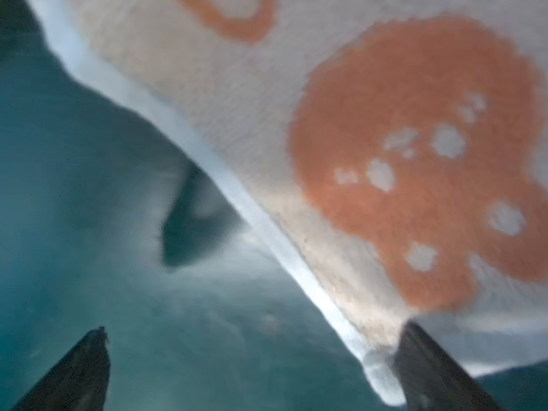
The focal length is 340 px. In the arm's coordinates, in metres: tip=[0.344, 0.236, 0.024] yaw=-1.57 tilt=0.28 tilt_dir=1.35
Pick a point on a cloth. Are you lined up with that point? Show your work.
Cloth: pixel (431, 58)
Spot straight below the gripper: (251, 309)
Error right in the picture ≈ 0.037 m
Error up in the picture ≈ 0.073 m
Picture right, in the arm's axes = (cos(yaw), sin(yaw)) = (cos(-1.57), sin(-1.57)) = (0.001, -1.000)
Picture up, in the arm's axes = (-sin(yaw), cos(yaw)) = (1.000, 0.001)
Move = error right · picture right + error up · picture up = 0.037 · (0.001, -1.000) + 0.073 · (1.000, 0.001) = (0.073, -0.037) m
Goal = tip + move = (0.344, 0.236) + (0.073, -0.037) = (0.417, 0.199) m
Distance to move = √(0.073² + (-0.037)²) = 0.082 m
Lined up (within 0.02 m)? 0.082 ≥ 0.02, so no
